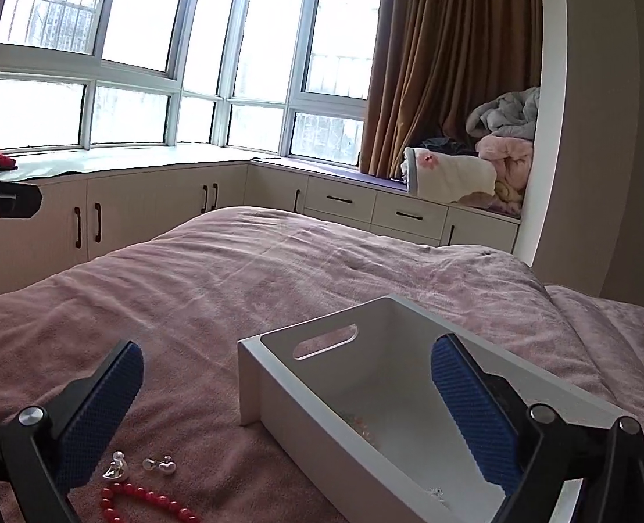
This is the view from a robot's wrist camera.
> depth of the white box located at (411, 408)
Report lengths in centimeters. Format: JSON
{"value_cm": 34.8}
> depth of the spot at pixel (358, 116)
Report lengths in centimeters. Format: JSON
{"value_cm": 218.7}
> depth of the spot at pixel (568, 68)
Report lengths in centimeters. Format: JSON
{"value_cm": 99.3}
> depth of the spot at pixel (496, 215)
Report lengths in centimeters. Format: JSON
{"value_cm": 156.0}
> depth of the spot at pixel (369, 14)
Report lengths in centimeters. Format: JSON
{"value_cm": 197.8}
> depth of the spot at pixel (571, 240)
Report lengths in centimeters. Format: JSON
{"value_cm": 118.3}
